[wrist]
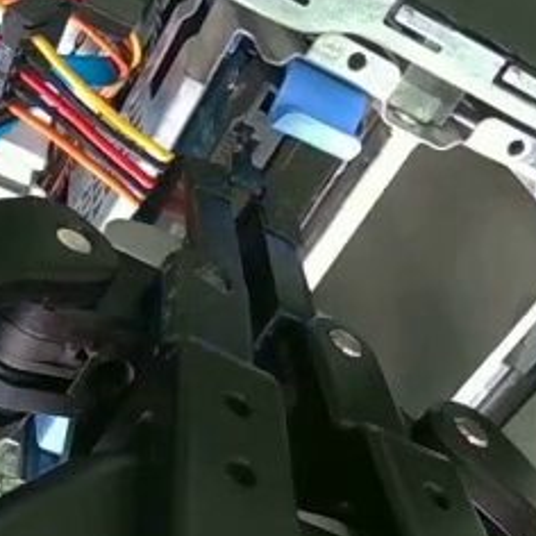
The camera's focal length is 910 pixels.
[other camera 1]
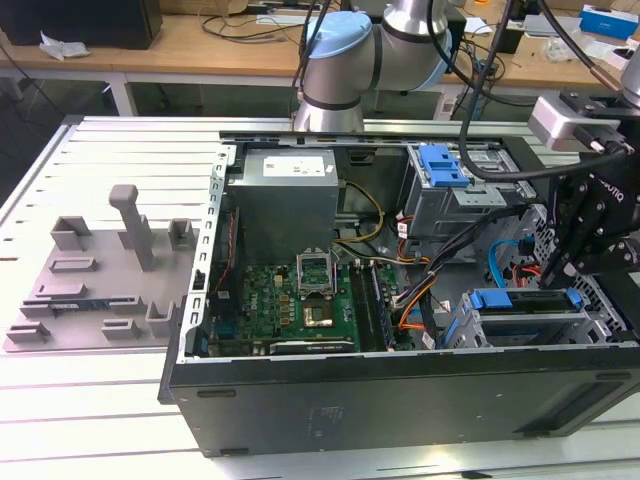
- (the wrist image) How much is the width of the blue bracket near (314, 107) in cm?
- 1.7 centimeters
